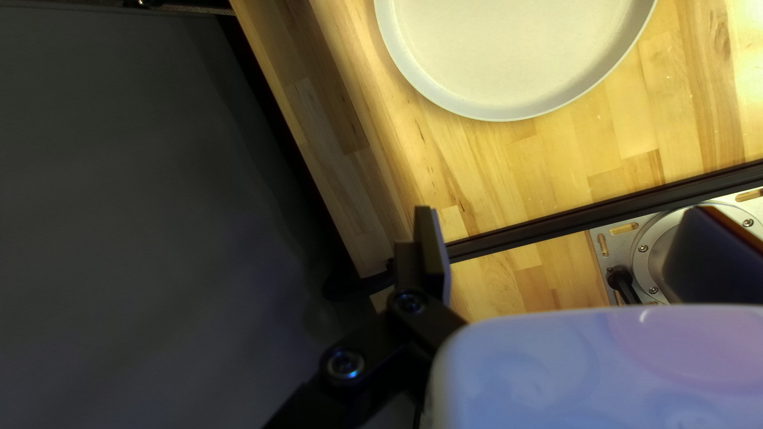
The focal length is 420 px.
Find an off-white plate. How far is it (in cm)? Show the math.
Pixel: (502, 58)
Edges: (393, 60), (620, 60)
Apparent span = 620 - 393 = 227 px
Real span: about 21.4 cm
Depth = focal length * real span / apparent span = 420 * 21.4 / 227 = 39.6 cm
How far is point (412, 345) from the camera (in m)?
0.097
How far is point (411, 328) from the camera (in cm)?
9.5
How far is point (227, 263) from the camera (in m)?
0.491
